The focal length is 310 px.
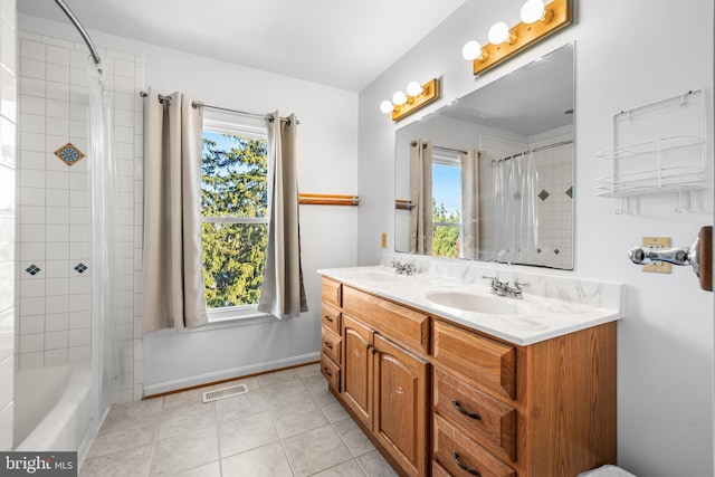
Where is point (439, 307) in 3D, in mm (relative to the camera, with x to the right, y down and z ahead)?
(315, 265, 1170)

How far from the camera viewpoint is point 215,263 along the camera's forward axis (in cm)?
244

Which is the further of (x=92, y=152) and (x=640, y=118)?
(x=92, y=152)

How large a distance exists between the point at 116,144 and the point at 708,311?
9.82ft

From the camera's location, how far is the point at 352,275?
2.05 m

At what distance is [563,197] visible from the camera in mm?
1294

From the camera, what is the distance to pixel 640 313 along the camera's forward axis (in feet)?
3.50

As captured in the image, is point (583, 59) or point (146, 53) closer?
point (583, 59)

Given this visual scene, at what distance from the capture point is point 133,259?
2.08 metres

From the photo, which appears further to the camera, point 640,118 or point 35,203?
point 35,203

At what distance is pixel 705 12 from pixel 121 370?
3.20 meters

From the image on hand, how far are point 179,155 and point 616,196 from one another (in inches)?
93.7

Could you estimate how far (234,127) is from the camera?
2422mm

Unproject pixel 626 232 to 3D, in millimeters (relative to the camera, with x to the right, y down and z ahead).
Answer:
(968, -20, 1100)

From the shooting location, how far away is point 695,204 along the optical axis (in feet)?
3.10

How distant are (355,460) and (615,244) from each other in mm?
1529

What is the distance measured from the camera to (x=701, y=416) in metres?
0.94

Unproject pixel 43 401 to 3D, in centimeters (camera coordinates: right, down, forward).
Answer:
(-170, 88, 165)

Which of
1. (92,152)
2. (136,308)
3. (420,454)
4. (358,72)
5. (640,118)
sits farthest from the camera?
(358,72)

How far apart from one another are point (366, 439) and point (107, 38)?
3003 mm

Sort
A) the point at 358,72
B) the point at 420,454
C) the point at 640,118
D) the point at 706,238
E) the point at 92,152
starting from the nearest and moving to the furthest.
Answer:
the point at 706,238 < the point at 640,118 < the point at 420,454 < the point at 92,152 < the point at 358,72

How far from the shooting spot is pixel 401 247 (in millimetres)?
2273

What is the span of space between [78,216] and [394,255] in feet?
6.74
